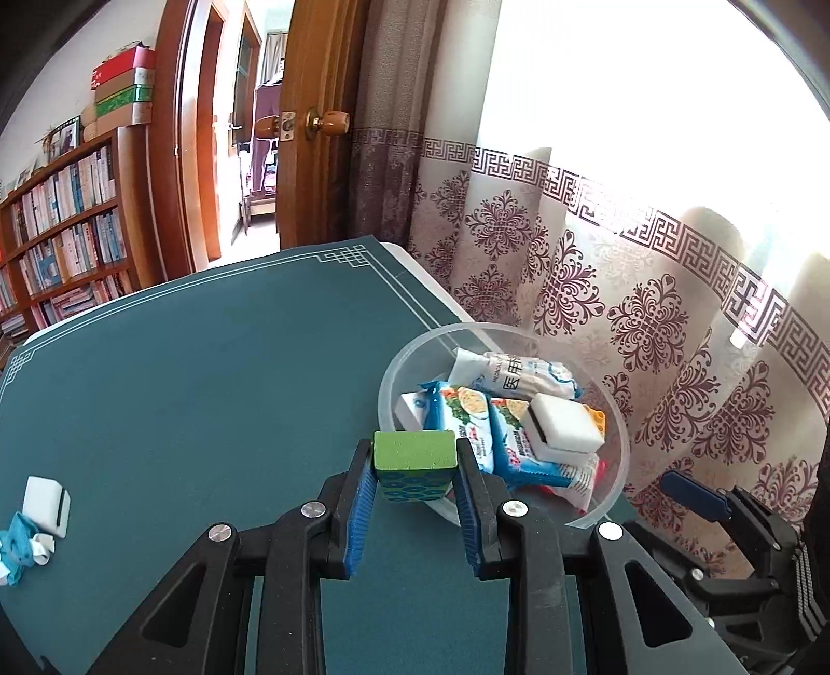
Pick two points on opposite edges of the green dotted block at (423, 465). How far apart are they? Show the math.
Actual size ≈ 2.8 cm
Edges: (374, 467), (456, 464)
Size in the image = √((456 - 374)² + (467 - 464)²) = 82 px
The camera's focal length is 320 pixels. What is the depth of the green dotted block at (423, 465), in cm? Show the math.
Distance from the camera = focal length × actual size / size in the image = 320 × 2.8 / 82 = 10.9 cm
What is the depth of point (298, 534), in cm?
6.7
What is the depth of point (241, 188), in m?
2.31
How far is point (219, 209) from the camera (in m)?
1.92
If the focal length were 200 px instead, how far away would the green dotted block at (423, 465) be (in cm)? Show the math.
Distance from the camera = focal length × actual size / size in the image = 200 × 2.8 / 82 = 6.8 cm
